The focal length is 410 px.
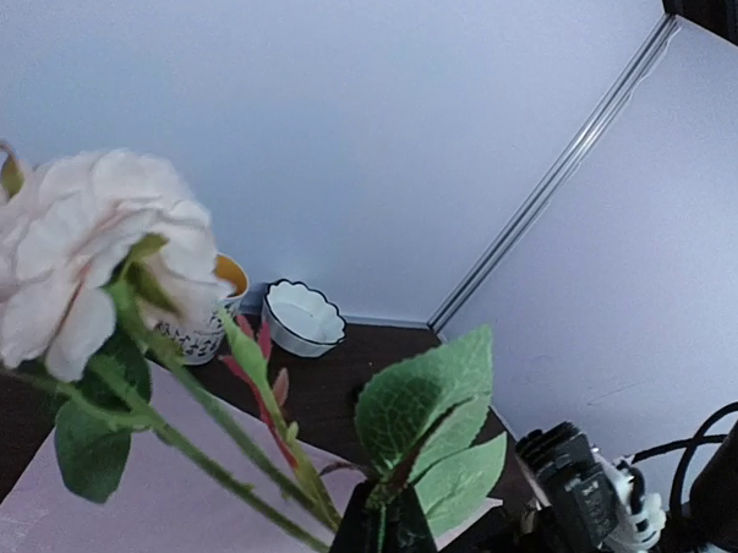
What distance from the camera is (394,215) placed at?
2.247ft

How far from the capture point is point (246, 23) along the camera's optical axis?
0.38m

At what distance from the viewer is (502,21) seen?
518 mm

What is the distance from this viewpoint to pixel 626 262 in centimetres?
70.1

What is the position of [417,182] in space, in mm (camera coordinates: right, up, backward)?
(80, 154, -661)

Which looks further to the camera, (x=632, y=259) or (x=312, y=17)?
(x=632, y=259)

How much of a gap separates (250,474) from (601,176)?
832 mm

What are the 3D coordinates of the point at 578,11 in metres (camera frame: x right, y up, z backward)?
(0.364, 0.470, -0.558)

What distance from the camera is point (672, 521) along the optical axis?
0.508 ft

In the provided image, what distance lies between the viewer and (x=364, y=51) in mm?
464

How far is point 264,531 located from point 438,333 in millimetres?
719

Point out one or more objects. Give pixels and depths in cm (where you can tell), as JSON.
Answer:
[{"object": "white scalloped bowl", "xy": [304, 317], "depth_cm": 66.3}, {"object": "patterned cup", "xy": [216, 327]}]

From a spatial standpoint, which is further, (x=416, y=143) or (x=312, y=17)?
(x=416, y=143)

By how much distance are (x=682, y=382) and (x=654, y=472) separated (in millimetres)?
180

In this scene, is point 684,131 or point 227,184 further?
point 684,131

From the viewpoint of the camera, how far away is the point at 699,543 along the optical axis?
133mm

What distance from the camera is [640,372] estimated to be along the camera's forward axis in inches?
25.50

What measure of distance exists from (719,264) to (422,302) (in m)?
0.63
